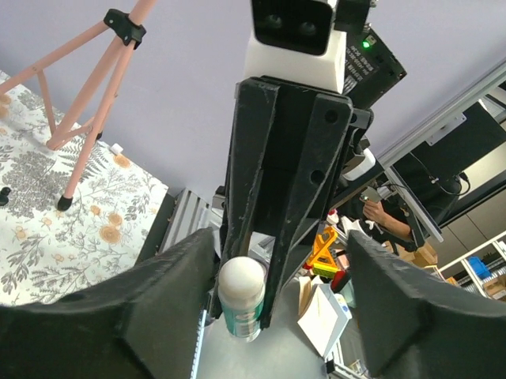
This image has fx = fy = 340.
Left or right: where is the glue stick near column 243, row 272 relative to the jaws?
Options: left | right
left
